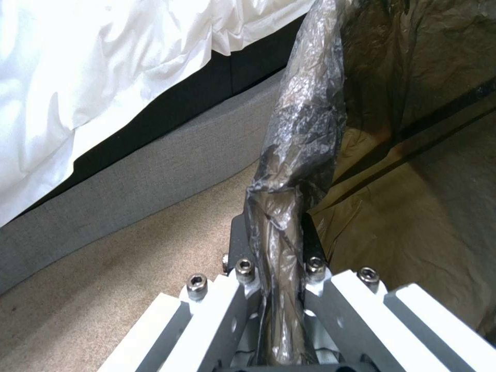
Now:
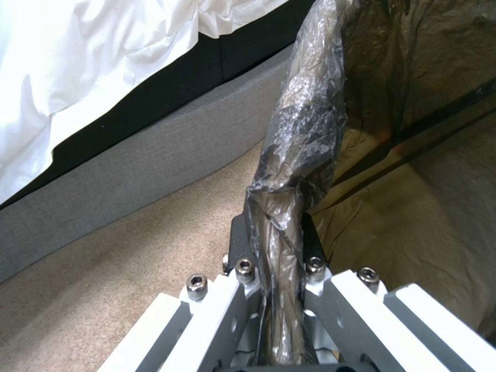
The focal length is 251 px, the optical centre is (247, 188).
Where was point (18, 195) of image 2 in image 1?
[37, 200]
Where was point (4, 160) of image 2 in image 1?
[30, 170]
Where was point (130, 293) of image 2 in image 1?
[140, 298]
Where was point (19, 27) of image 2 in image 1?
[49, 48]
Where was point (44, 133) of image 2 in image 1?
[66, 144]
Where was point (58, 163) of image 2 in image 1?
[77, 171]
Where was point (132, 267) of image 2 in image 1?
[142, 272]
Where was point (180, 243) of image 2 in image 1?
[189, 250]
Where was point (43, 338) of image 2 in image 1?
[57, 338]
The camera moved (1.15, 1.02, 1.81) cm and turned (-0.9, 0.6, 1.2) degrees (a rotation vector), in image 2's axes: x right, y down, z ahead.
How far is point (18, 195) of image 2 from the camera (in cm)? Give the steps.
Match in image 1: (37, 200)
Lens distortion: small
With the camera's turn undone = (37, 200) rotated by (0.9, -0.6, -1.2) degrees = (33, 201)
Parallax in x = 33 − 18 = 15 px
Pixels from centre = 33 − 247 = -214 px
Depth = (focal length × move right − pixels from centre × move ahead) ÷ parallax = (251 × 1.15 − (-214) × 1.81) ÷ 15 = (288.65 − (-387.34)) ÷ 15 = 675.99 ÷ 15 = 45.1 cm
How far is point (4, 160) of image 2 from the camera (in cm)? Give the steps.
Match in image 1: (30, 170)
Lens distortion: small, but non-square pixels can throw off triangulation
Estimated depth ≈ 33.5 cm
